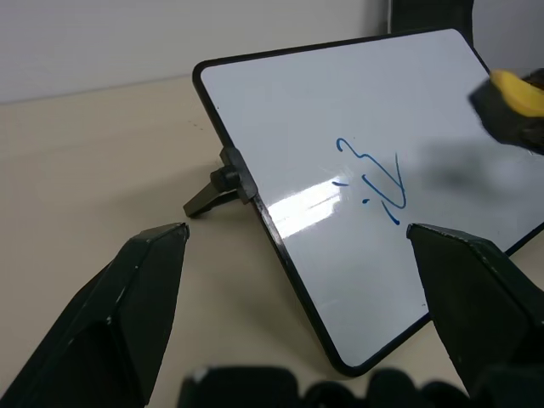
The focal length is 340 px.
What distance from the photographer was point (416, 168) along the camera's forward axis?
238 mm

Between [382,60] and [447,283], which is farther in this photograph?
[382,60]

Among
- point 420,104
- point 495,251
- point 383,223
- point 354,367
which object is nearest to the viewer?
point 495,251

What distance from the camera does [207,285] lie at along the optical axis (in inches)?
8.86

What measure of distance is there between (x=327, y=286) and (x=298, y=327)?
0.036 meters

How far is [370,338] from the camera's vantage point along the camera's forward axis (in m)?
0.183

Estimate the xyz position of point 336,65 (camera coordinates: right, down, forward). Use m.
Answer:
(0.049, -0.104, 0.247)

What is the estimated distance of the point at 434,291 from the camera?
0.290 ft

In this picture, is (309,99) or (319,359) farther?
(309,99)

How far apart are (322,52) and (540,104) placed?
0.465ft

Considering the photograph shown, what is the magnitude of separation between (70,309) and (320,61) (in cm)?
23.2

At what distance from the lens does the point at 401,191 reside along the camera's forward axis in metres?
0.226

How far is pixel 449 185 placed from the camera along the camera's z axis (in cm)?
24.4

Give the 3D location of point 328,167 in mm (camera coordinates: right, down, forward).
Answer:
(37, -24, 213)

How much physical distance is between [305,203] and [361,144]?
6.5 cm

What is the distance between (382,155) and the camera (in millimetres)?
231

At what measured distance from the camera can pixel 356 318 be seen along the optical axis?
184 millimetres

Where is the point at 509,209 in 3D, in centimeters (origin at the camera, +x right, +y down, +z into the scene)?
(18.7, 0.3, 25.8)

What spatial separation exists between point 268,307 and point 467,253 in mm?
155

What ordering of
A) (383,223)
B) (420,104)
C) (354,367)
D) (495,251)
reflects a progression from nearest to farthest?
(495,251) → (354,367) → (383,223) → (420,104)

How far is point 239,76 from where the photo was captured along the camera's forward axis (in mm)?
213

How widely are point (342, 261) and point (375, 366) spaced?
5.9 cm

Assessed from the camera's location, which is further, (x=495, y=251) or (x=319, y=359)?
(x=319, y=359)
